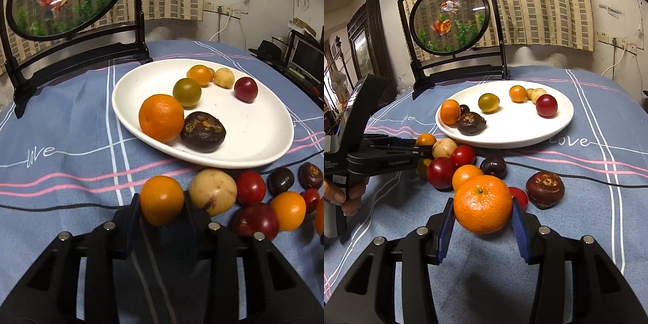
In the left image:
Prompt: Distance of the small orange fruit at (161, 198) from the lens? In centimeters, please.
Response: about 10.2cm

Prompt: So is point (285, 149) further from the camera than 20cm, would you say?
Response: no

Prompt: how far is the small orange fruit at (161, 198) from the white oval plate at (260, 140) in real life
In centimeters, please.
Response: about 15.1cm

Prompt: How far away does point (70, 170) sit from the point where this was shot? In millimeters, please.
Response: about 143mm

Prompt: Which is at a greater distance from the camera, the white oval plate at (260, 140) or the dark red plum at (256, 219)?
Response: the white oval plate

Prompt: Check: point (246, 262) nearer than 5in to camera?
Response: yes

